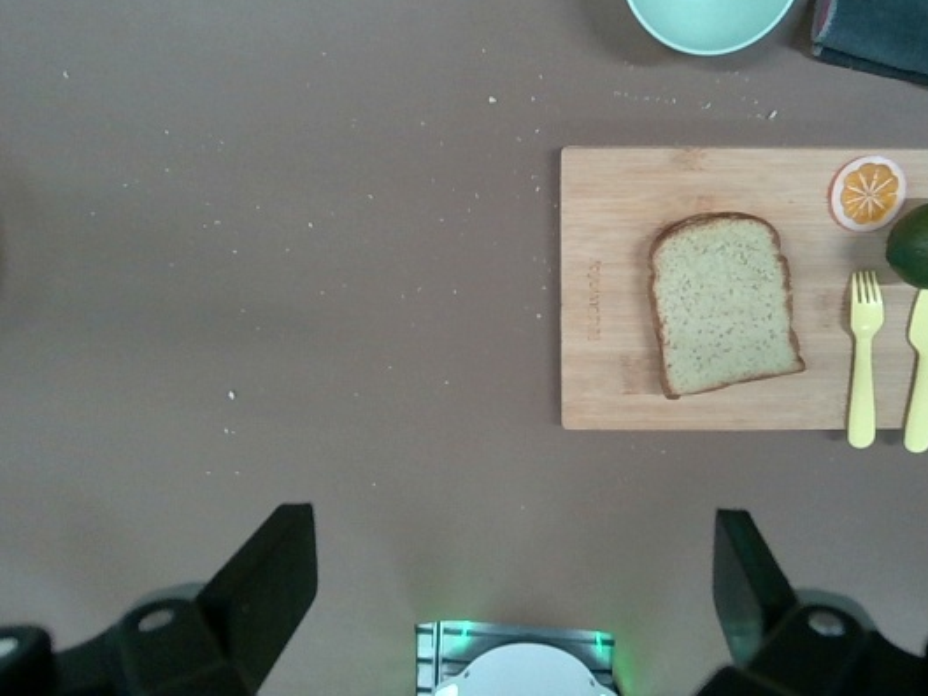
How far must the end effector travel sideways and vertically to aim directly at the orange slice (inches)? -> 9.5 in to the right and 3.4 in up.
Along the line the hand is pointing, how far ahead of the fingertips does the orange slice lie (inches)? -> It's 14.0 in.
Going 20 in along the direction the fingers point: short of the pale yellow plastic fork at column 867, row 309 still? -> No.
How much left-right adjustment before the fingers are lined up with the pale yellow plastic fork at column 867, row 309 (inches)? -> 9.9 in to the right, approximately.
